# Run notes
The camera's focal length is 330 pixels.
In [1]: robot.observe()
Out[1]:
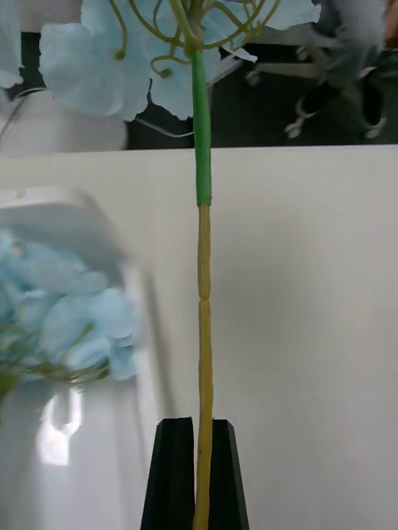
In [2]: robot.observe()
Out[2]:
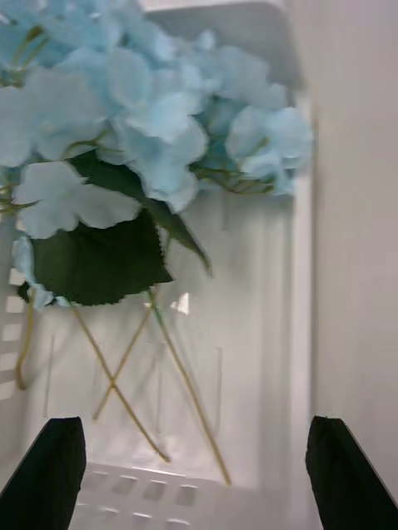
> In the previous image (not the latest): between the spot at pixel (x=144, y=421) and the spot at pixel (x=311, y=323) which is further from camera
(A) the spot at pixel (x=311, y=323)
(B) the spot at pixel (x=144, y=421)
A
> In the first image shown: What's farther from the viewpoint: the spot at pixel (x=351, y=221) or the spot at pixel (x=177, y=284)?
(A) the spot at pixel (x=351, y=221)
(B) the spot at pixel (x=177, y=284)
A
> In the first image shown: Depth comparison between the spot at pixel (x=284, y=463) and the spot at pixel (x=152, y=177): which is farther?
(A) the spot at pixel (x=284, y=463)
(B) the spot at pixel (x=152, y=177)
B
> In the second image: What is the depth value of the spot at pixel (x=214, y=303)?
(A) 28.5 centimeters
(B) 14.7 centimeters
A
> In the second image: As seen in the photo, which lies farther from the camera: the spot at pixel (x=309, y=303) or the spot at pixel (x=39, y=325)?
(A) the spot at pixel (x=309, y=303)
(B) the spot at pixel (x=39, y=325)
B
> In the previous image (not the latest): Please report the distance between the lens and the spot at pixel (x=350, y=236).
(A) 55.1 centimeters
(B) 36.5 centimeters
B
